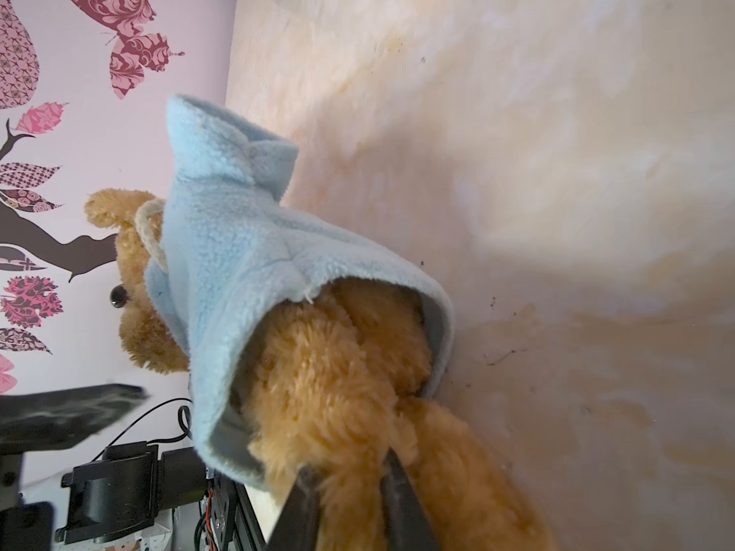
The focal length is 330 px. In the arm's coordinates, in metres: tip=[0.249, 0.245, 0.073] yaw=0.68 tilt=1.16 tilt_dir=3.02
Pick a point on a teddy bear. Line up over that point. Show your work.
Teddy bear: at (340, 366)
Where the gripper would land: (345, 467)
Error right in the image: about 0.008 m
Error up in the image: about 0.026 m
Image right, in the arm's axes = (cos(yaw), sin(yaw)) = (cos(0.68), sin(0.68)) = (0.778, 0.629)
Image up, in the arm's axes = (-sin(yaw), cos(yaw)) = (-0.629, 0.778)
Move = error right * image right + error up * image up = 0.008 * (0.778, 0.629) + 0.026 * (-0.629, 0.778) = (-0.010, 0.025) m
Goal = tip + move = (0.249, 0.245) + (-0.010, 0.025) = (0.239, 0.270) m
Length of the move = sqrt((-0.010)^2 + 0.025^2) = 0.027 m
Lined up before the move (within 0.02 m)? 0.027 >= 0.02, so no
